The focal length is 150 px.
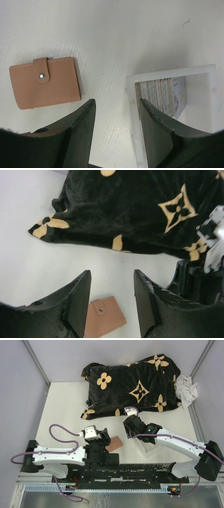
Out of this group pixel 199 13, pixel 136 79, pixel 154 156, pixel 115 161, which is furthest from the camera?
pixel 115 161

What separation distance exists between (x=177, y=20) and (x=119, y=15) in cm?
10.1

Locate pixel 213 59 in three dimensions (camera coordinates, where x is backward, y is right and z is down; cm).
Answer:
(-26.6, 18.6, -4.5)

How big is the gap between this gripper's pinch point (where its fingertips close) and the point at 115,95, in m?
0.125

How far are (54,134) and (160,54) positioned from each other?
0.794 ft

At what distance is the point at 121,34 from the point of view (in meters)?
0.262

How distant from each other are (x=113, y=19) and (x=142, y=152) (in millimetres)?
216

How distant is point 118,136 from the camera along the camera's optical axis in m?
0.284

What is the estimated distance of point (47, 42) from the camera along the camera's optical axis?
0.264 meters

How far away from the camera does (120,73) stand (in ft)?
0.886

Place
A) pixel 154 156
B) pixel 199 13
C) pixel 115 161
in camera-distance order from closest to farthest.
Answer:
pixel 154 156 < pixel 199 13 < pixel 115 161

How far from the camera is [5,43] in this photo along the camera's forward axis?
264mm

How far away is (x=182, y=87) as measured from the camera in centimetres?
23.6

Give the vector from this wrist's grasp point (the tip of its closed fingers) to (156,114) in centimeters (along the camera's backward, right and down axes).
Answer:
(5.0, 2.4, 0.3)

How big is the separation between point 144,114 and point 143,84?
0.274ft

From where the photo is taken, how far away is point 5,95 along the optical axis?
0.275m

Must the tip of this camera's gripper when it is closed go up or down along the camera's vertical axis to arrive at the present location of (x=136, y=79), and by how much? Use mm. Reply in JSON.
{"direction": "up", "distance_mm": 23}

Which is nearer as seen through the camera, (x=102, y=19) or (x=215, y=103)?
(x=215, y=103)

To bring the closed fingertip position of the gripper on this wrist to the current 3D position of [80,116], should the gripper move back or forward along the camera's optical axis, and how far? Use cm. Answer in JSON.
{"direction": "back", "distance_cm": 5.2}

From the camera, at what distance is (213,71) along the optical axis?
0.629 feet

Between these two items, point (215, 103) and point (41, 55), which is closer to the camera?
point (215, 103)

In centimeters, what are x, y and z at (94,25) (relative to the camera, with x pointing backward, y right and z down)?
(-26.0, -2.9, -10.1)

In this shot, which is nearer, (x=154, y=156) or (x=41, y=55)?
(x=154, y=156)

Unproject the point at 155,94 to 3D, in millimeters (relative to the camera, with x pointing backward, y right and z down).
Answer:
(-202, 59, 14)

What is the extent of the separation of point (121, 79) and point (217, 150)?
0.236 meters

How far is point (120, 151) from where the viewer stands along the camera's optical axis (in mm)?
287

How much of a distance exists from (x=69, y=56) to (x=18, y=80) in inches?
3.53
